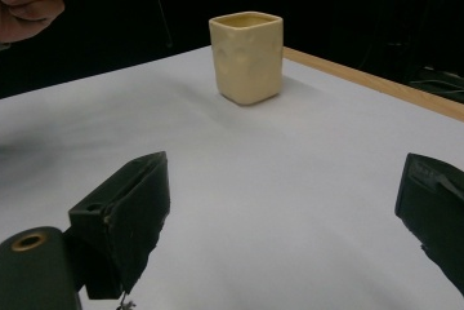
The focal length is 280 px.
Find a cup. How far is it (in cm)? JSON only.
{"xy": [246, 32], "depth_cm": 34.5}
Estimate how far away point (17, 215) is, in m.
0.265
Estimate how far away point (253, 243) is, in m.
0.231
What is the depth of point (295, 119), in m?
0.380
